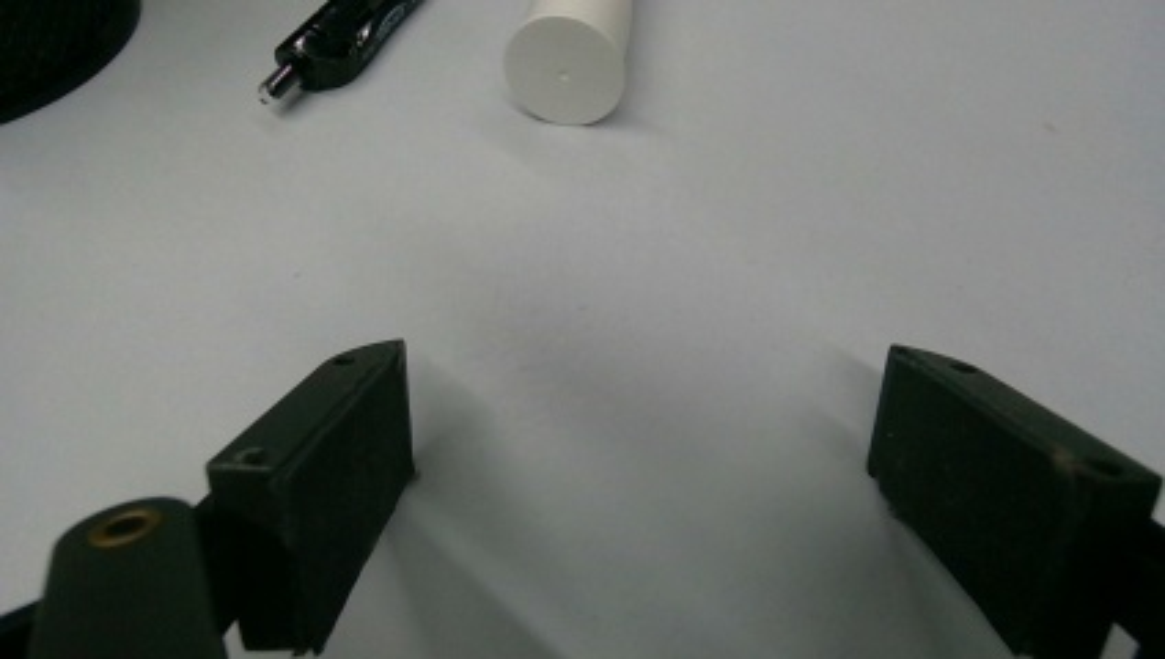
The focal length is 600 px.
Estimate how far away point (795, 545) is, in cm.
8.6
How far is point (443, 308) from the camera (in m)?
0.105
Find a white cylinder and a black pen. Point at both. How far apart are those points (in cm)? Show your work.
White cylinder: at (567, 45), depth ≈ 12.2 cm
Black pen: at (325, 53), depth ≈ 14.2 cm
Difference across the image ≈ 5.9 cm
Depth difference = 14.2 − 12.2 = 2.0 cm
Distance = √(difference across the image² + depth difference²) = √(5.9² + 2.0²) = 6.2 cm
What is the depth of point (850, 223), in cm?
12.5
